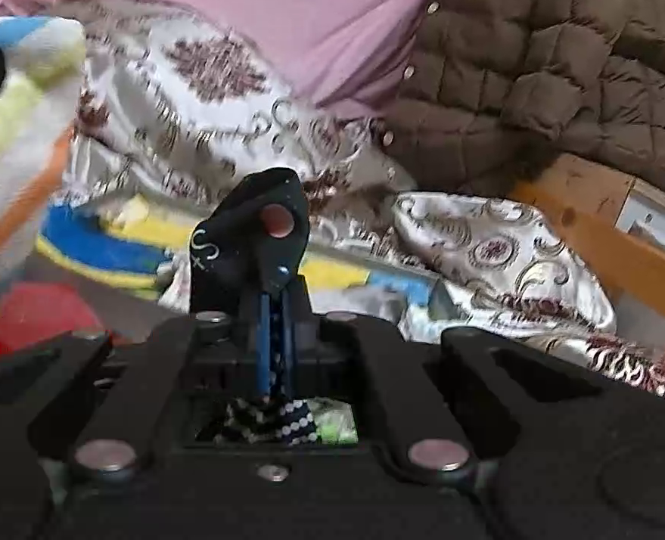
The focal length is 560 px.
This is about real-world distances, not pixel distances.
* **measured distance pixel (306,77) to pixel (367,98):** 0.151 meters
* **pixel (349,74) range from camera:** 1.189 meters
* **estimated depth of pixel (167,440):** 0.065 meters
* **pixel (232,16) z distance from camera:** 1.098 meters
